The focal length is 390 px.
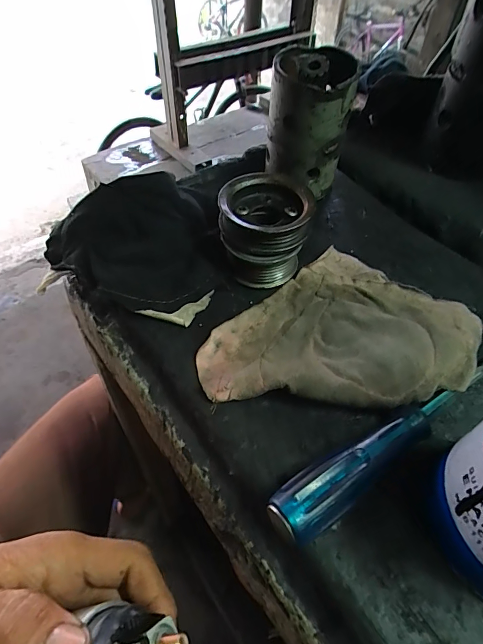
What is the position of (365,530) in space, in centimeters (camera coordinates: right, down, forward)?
(6.4, 10.7, 19.8)

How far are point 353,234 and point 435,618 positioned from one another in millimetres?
271

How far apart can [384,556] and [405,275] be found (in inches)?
8.36

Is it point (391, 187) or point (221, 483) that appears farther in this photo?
point (391, 187)

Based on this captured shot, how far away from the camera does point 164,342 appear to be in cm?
27.3

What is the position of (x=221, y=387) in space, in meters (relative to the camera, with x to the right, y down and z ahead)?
(-0.013, 0.041, 0.241)

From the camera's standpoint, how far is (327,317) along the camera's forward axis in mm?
280

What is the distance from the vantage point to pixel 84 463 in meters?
0.498

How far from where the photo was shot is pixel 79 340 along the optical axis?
4.089 ft

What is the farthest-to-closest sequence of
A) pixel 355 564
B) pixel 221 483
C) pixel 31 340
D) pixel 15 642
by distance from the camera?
pixel 31 340 > pixel 221 483 > pixel 355 564 > pixel 15 642

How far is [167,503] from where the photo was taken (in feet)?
2.540

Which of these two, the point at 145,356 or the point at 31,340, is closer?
the point at 145,356

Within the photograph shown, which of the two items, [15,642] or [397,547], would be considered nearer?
[15,642]

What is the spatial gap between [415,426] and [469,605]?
84mm

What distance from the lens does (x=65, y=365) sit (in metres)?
1.219

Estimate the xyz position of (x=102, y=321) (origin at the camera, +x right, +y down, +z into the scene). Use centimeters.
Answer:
(-11.0, -0.1, 30.7)

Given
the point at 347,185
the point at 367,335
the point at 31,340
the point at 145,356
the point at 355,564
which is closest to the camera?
the point at 355,564

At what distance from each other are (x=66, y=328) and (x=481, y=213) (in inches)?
48.26

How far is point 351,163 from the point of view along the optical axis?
0.417 meters

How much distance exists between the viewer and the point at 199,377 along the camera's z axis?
25.3cm

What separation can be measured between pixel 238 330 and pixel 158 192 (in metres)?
0.136

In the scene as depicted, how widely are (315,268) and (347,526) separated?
0.186 metres

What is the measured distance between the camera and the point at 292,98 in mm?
294
